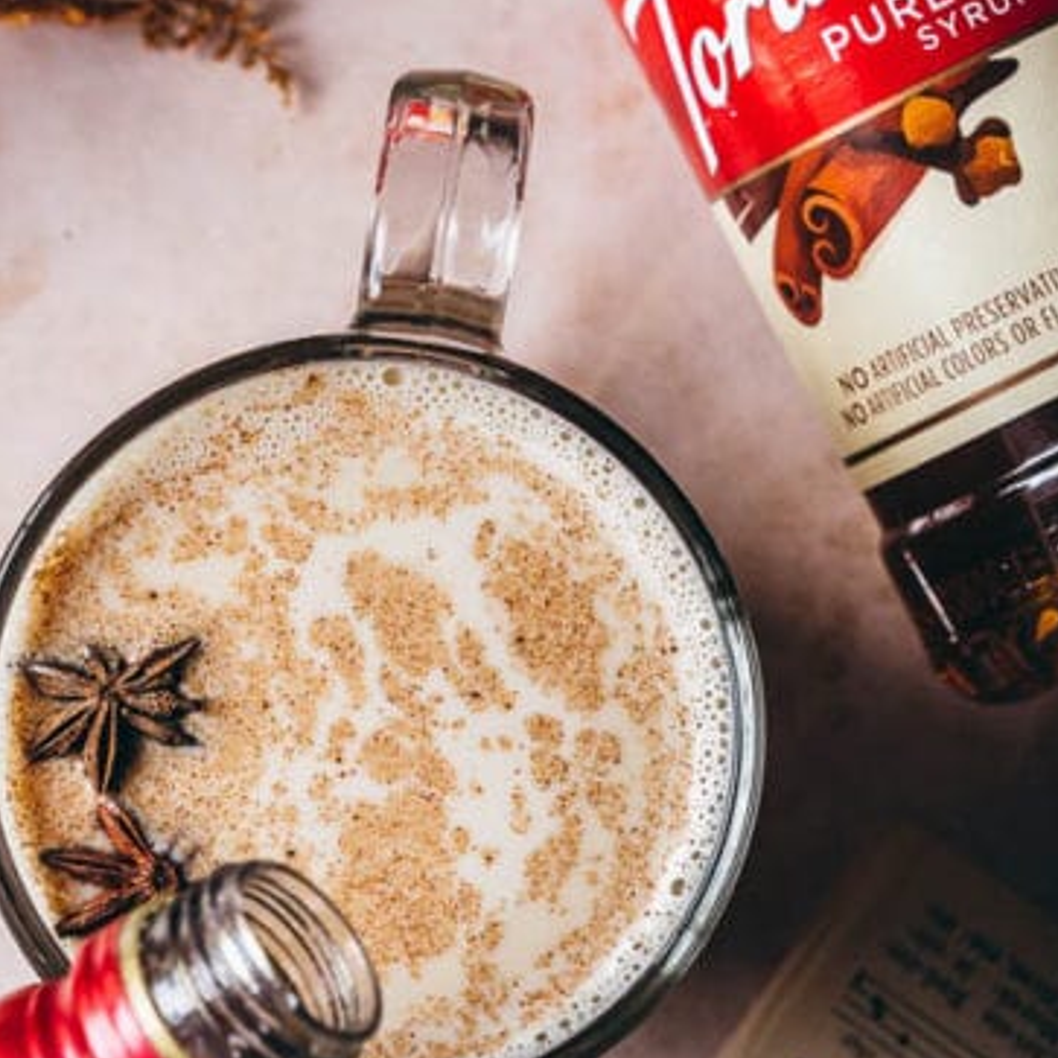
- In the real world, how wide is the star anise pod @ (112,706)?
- 0.9 inches
